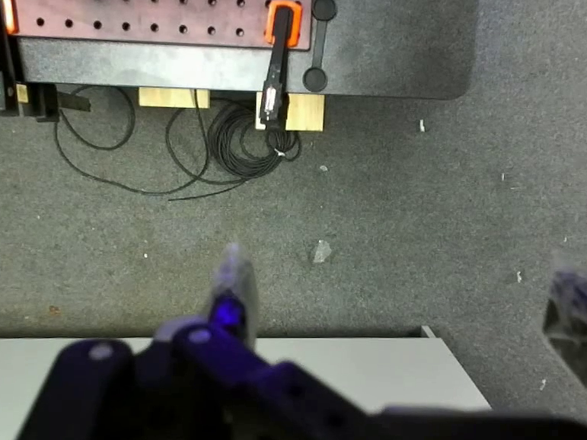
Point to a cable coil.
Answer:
[242, 166]

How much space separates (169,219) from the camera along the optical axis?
1.174 metres

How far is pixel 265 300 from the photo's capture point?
119.6 cm

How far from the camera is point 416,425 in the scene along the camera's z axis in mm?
93

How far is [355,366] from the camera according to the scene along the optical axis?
1.014 metres

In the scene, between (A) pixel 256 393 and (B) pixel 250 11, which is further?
(B) pixel 250 11

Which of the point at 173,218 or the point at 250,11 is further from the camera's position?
the point at 173,218

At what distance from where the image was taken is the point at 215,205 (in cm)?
116.9

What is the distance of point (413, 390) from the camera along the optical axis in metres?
0.925

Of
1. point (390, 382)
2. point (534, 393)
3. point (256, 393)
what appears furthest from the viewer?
point (534, 393)

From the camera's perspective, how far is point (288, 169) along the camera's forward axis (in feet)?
3.793

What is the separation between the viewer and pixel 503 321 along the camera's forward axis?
1209 millimetres

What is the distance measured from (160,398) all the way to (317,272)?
1082 mm

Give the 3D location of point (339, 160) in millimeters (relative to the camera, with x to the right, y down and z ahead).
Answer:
(94, -123, 1155)

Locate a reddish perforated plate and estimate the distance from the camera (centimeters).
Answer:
[111,11], 48.4 centimeters

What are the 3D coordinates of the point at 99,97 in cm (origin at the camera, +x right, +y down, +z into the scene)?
(-39.6, -25.0, 113.8)

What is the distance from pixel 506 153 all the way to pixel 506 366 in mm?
465

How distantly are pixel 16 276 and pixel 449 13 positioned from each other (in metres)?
1.066

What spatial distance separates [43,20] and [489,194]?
0.933 m
